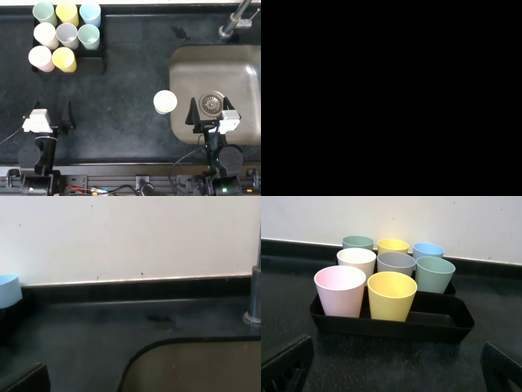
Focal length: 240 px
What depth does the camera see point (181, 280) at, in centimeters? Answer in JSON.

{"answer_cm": 48.3}

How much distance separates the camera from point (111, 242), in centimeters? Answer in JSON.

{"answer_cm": 50.3}

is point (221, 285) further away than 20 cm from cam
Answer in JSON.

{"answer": true}

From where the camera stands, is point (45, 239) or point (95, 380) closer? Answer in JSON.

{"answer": "point (95, 380)"}

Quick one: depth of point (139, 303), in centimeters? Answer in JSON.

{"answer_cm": 49.6}

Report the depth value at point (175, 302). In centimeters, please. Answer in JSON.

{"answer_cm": 48.1}

